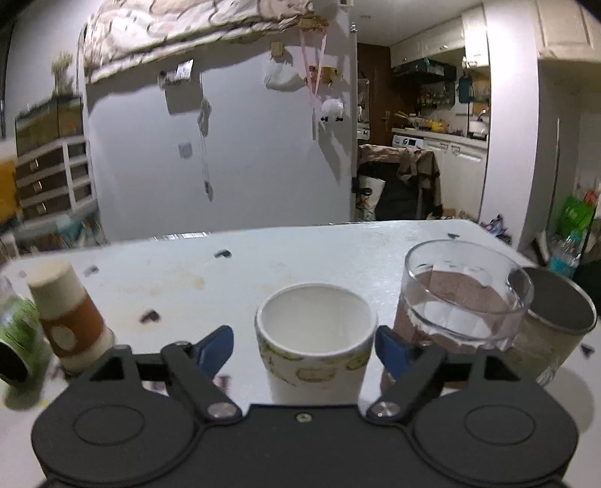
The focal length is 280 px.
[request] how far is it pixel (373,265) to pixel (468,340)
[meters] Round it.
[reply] Roughly 0.28 m.
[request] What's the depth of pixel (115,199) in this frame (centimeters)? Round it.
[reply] Close to 98 cm.
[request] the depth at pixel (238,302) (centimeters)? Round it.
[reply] Estimated at 32 cm.
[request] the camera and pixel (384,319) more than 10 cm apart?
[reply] Yep
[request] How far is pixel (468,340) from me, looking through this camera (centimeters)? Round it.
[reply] 11 cm or so.
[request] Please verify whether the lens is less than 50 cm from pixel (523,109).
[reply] Nope
